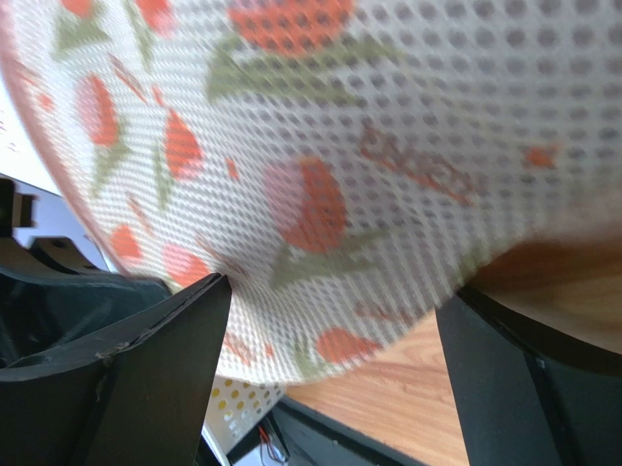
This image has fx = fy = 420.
Measured from the camera, pixel column 267, row 351 is 16.0 centimetres away.
Of pixel column 557, row 373 and pixel column 284, row 268, the lower depth value goes to pixel column 557, row 373.
The depth at pixel column 14, row 253 is 21.9 centimetres.
Between pixel column 147, row 118 and pixel column 490, row 55, the one that comes first in depth is pixel column 490, row 55.
